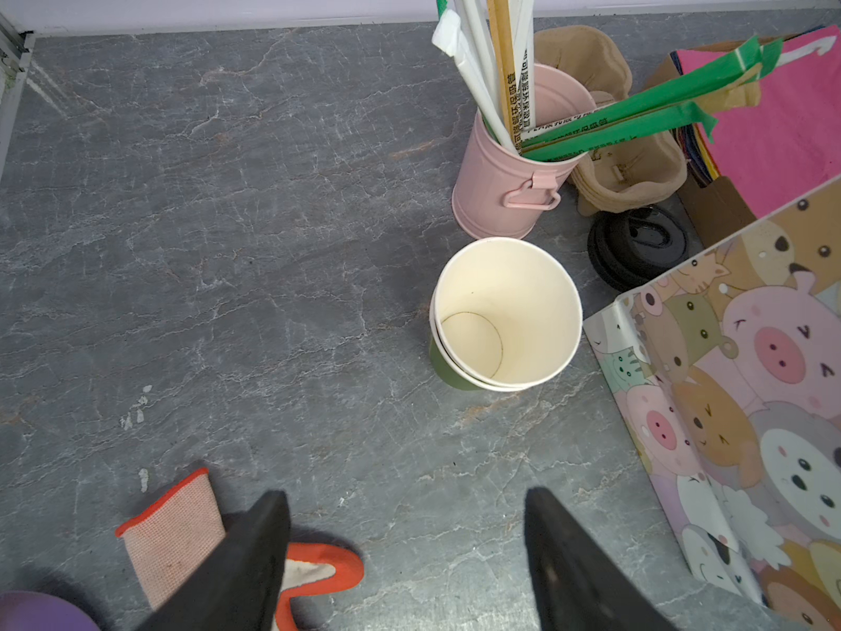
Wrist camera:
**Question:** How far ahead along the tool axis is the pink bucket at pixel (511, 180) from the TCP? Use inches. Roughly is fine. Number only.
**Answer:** 9

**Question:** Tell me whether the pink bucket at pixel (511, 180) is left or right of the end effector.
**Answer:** right

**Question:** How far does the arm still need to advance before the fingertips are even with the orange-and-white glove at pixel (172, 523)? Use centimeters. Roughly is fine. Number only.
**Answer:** 10

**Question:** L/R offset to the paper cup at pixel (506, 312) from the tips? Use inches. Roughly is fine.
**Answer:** right 3

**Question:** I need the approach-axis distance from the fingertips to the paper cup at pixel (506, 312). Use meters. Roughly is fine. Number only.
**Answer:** 0.20

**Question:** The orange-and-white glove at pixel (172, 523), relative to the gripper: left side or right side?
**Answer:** left

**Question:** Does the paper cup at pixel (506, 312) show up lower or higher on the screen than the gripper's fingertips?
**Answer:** higher

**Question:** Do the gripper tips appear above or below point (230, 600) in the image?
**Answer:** above

